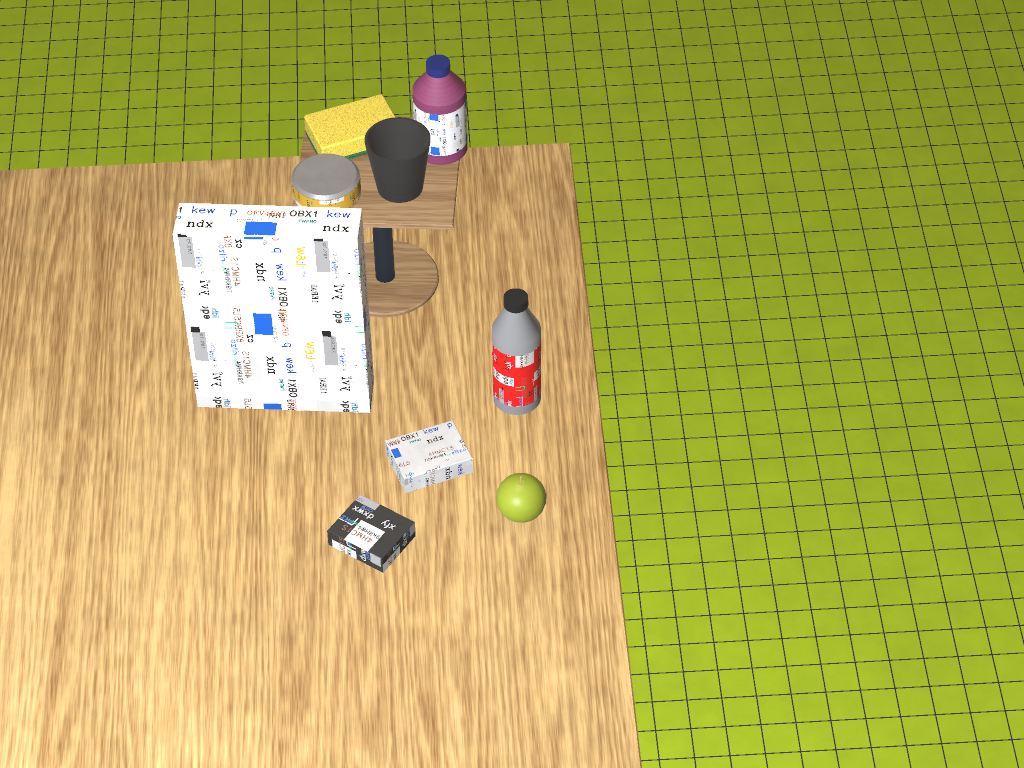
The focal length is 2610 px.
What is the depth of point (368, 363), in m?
3.23
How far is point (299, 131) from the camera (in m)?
4.57
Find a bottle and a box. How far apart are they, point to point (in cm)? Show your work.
Bottle: pixel (442, 110), depth ≈ 322.5 cm
Box: pixel (429, 456), depth ≈ 318.4 cm
Gap across the image ≈ 42.7 cm
Depth gap = 322.5 - 318.4 = 4.1 cm
Straight-line distance = √(gap across the image² + depth gap²) = √(42.7² + 4.1²) = 42.9 cm
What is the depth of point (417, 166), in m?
3.20
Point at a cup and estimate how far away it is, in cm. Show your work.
Position in the image: (398, 157)
Opposite edges: (391, 118), (413, 198)
Span in pixels = √((413 - 391)² + (198 - 118)²) = 83 px
Physical span ≈ 10.3 cm
Depth = focal length × physical span / span in pixels = 2610 × 10.3 / 83 = 323.9 cm
